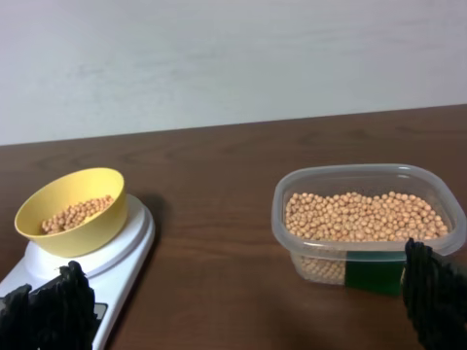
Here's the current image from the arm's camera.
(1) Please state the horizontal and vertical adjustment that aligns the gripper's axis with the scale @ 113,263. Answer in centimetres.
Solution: left by 13.2 / down by 15.5
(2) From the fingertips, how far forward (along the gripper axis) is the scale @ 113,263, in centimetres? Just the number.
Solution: 19.1
